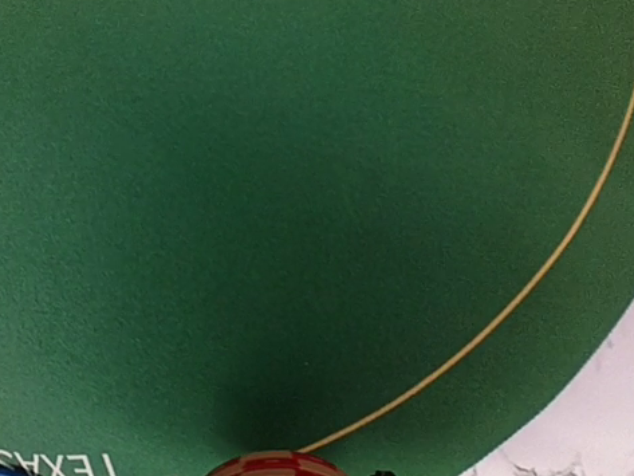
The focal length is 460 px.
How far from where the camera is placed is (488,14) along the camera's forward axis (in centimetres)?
10.4

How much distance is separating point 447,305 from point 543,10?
0.275 feet

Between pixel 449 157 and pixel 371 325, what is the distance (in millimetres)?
45

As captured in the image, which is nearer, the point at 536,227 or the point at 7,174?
the point at 7,174

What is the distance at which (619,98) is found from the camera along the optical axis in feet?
0.368

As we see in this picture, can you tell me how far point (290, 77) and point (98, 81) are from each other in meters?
0.044

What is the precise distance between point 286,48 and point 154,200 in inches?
1.78

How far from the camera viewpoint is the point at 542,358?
11.9cm

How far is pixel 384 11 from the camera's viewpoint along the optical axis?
100mm

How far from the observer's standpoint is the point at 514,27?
0.105m

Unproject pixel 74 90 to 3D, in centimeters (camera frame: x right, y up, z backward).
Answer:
(-5.5, 3.5, -9.3)

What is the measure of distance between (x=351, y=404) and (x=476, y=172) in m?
0.066

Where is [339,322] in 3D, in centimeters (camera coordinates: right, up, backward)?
(0.6, -2.0, -10.9)

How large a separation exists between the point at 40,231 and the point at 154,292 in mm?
32

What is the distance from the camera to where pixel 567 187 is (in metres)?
0.113

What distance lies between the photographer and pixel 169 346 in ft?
0.343

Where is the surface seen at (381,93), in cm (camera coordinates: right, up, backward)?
(1.5, 3.3, -10.3)

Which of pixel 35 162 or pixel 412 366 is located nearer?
pixel 35 162

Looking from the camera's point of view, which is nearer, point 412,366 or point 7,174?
point 7,174

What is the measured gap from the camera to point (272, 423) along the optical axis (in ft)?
0.364

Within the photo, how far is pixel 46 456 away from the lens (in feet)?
0.340
